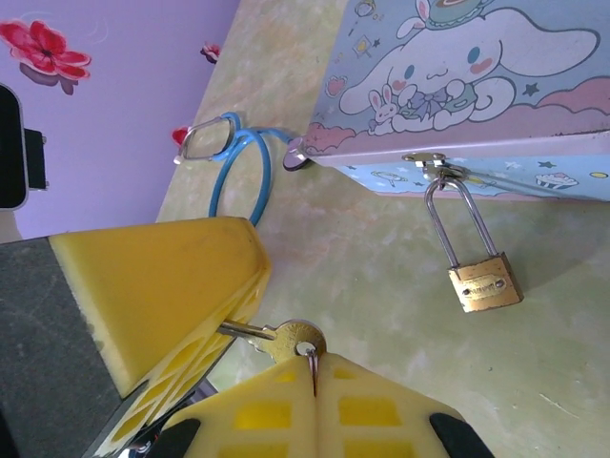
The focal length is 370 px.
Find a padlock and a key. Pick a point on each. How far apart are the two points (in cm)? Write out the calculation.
Padlock: at (486, 285), depth ≈ 18.9 cm
Key: at (287, 341), depth ≈ 9.4 cm
Gap in the image plane ≈ 9.7 cm
Depth gap = 18.9 − 9.4 = 9.5 cm
Straight-line distance = √(gap in the image plane² + depth gap²) = √(9.7² + 9.5²) = 13.6 cm
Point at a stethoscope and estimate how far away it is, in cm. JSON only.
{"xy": [240, 137], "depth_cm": 47.3}
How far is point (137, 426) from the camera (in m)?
0.089
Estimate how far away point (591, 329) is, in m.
0.167
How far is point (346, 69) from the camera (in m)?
0.234
